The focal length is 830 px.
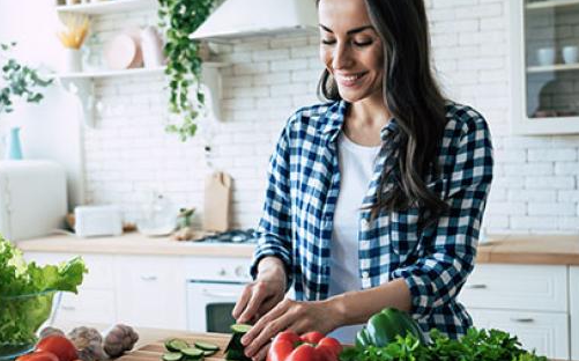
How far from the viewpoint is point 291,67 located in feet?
15.7

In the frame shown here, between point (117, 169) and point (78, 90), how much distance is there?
1.80 feet

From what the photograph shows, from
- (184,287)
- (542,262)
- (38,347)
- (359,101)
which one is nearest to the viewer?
(38,347)

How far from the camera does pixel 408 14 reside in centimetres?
209

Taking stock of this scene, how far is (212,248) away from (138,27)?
66.1 inches

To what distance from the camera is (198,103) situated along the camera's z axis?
502cm

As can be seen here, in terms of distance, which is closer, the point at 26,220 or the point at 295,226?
the point at 295,226

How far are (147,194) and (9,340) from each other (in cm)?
331

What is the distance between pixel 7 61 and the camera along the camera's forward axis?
555 centimetres

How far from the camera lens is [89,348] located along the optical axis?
6.38ft

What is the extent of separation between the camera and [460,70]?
4404 millimetres

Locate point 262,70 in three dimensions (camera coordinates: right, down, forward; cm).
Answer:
(-16, -64, 487)

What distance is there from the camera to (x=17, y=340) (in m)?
1.96

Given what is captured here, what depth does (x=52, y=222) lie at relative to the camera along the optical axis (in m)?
5.19

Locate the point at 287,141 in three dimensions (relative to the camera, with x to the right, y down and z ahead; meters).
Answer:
(-0.01, -0.11, 2.42)

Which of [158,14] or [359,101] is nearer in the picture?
[359,101]

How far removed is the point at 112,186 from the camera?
17.6 ft

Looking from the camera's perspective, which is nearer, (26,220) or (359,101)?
(359,101)

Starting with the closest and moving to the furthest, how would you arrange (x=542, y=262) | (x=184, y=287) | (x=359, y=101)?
1. (x=359, y=101)
2. (x=542, y=262)
3. (x=184, y=287)

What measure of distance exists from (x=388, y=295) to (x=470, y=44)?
269 centimetres

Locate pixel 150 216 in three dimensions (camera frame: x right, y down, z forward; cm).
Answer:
(-84, 22, 505)

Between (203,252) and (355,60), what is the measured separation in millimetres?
2346

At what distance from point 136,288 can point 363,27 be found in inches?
110
